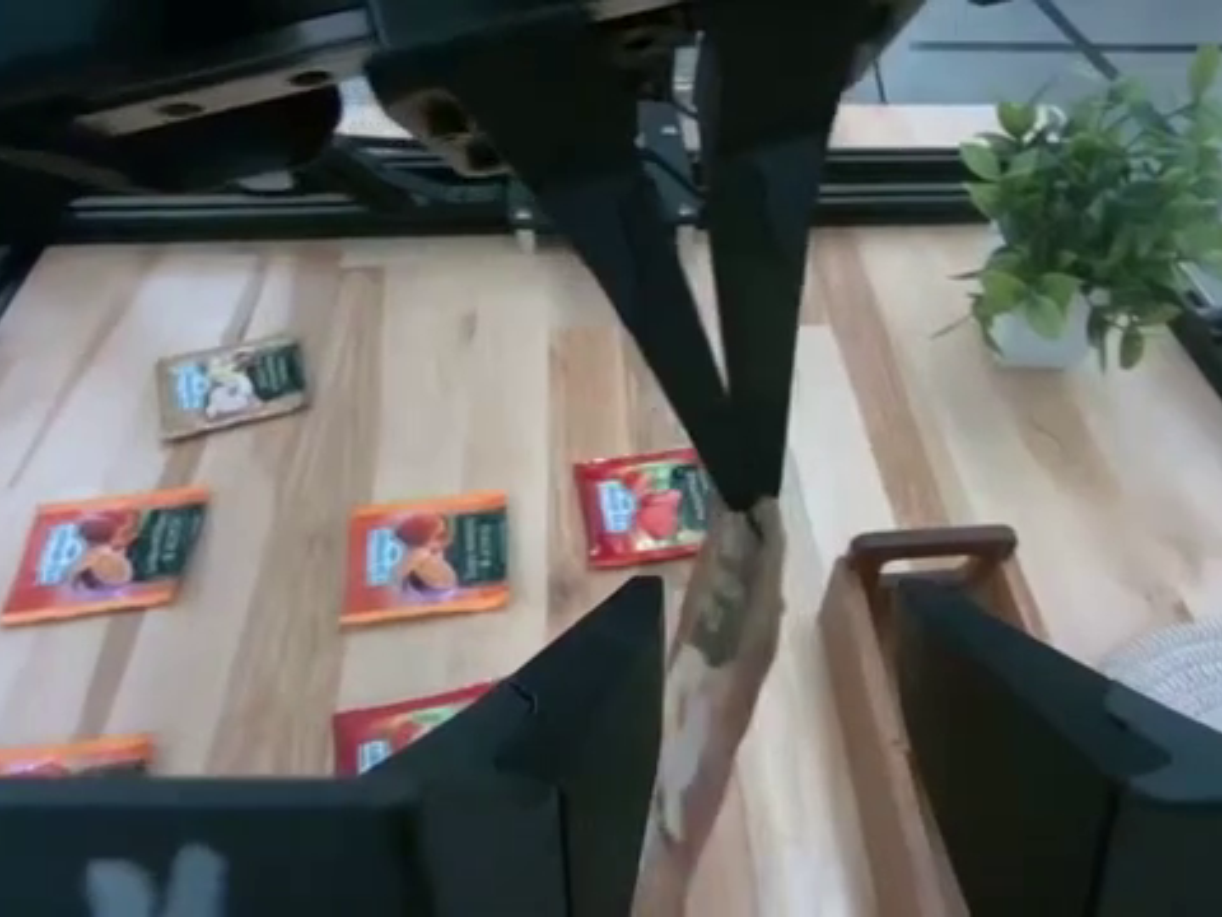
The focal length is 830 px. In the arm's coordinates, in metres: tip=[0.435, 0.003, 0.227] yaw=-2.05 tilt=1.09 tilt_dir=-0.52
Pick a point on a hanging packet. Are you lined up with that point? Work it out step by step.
Hanging packet: at (719, 648)
Where the gripper would land if it went straight down: (757, 685)
Error right in the picture ~ -0.005 m
Error up in the picture ~ 0.006 m
Picture right, in the arm's axes = (cos(yaw), sin(yaw)) = (cos(-2.05), sin(-2.05)) = (-0.461, -0.887)
Picture up, in the arm's axes = (-sin(yaw), cos(yaw)) = (0.887, -0.461)
Move = error right * picture right + error up * picture up = -0.005 * (-0.461, -0.887) + 0.006 * (0.887, -0.461) = (0.008, 0.002) m
New position = tip + move = (0.435, 0.003) + (0.008, 0.002) = (0.443, 0.005) m
Length of the move = sqrt(0.008**2 + 0.002**2) = 0.008 m
Lined up (within 0.02 m)? 0.008 < 0.02, so yes
